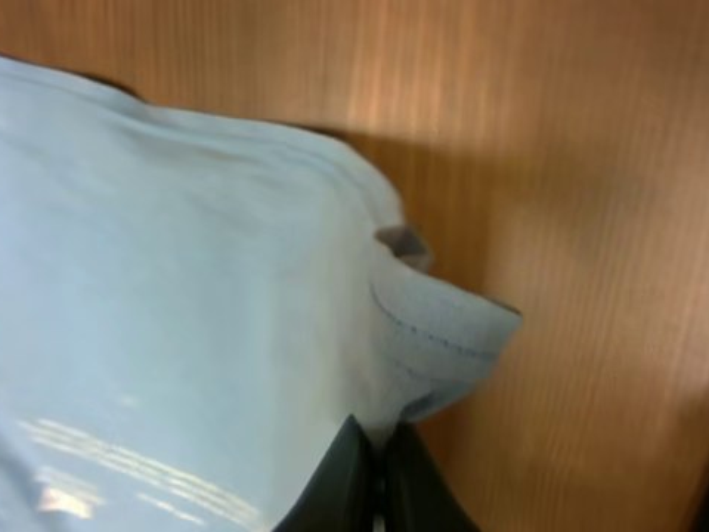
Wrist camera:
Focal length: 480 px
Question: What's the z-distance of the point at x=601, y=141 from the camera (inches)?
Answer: 7.6 inches

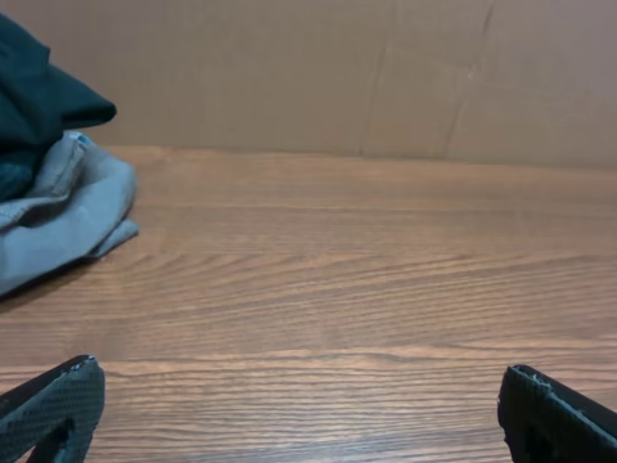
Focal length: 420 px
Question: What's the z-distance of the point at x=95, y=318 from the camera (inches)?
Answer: 12.4 inches

